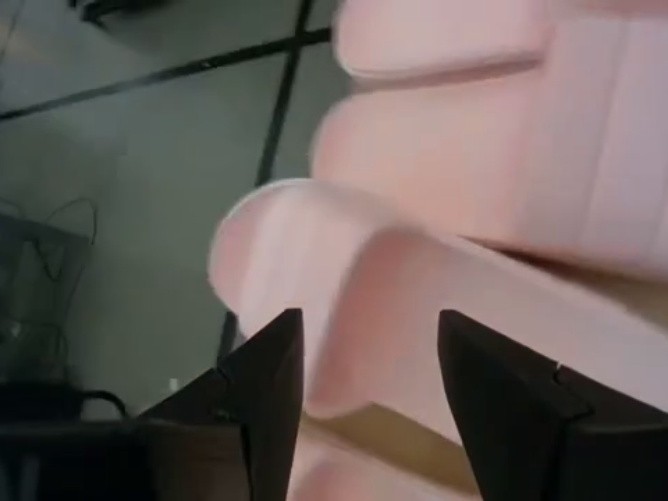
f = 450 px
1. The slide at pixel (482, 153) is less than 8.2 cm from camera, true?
no
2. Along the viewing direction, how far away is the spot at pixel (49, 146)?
I'd say 302.7 cm.
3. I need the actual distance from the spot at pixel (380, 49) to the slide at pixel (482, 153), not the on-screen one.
~9.3 cm
